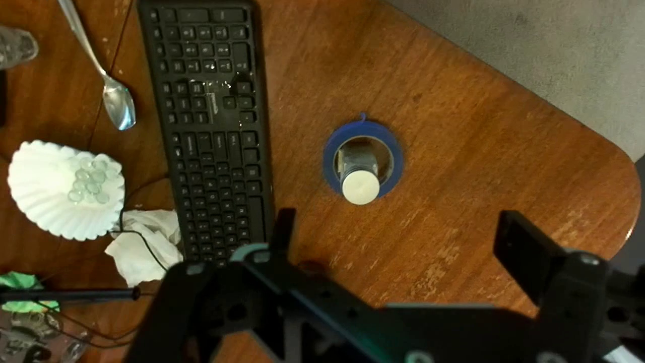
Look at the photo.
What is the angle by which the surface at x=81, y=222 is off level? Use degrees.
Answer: 68
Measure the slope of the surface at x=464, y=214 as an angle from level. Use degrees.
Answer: 0
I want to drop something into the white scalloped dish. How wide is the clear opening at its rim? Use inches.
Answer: 5.2
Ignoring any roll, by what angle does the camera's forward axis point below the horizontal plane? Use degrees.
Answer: 66
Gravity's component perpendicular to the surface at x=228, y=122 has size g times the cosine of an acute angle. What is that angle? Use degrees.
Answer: 2
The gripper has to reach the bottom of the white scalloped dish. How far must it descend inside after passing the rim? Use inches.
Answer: 1.8
